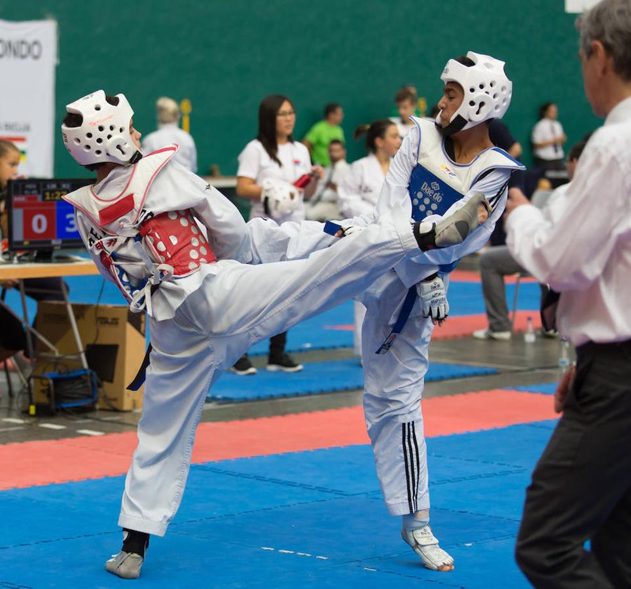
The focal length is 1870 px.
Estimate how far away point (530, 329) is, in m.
17.470
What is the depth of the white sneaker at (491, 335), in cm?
1745.0
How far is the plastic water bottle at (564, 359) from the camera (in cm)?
1502.5
